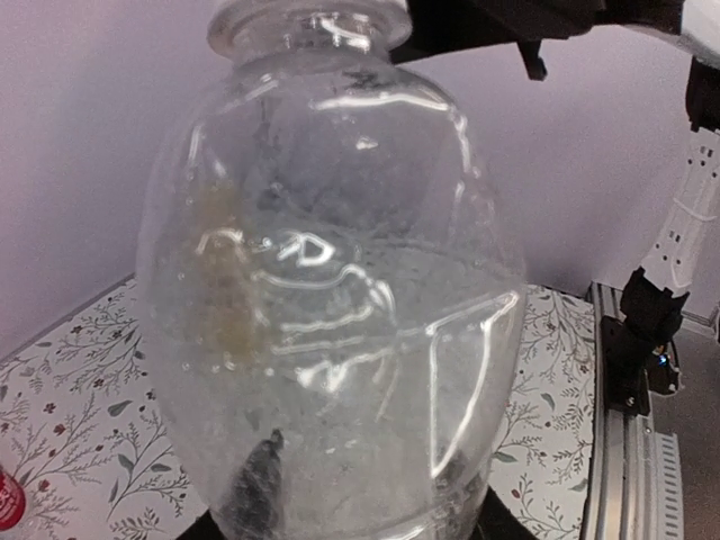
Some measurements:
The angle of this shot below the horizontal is 33 deg.
